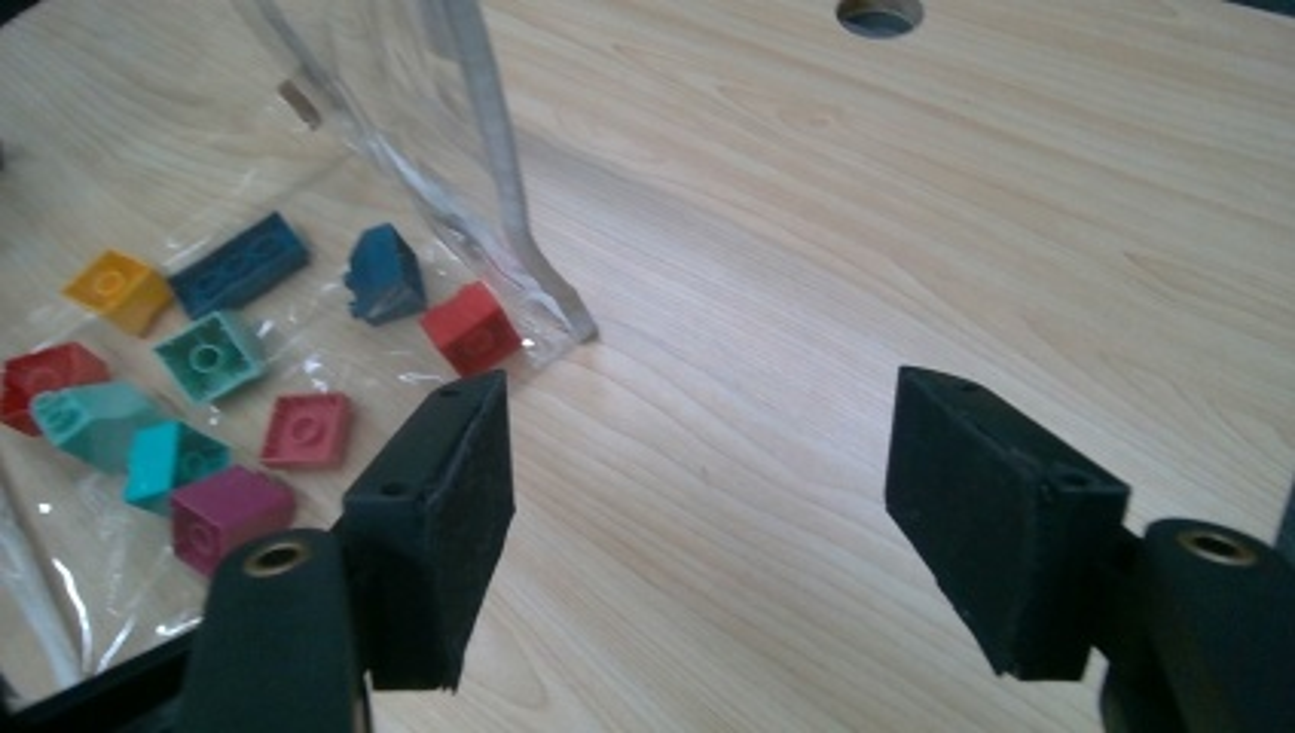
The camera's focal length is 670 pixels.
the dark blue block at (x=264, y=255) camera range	33.1 cm.
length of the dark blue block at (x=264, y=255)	6.3 cm.
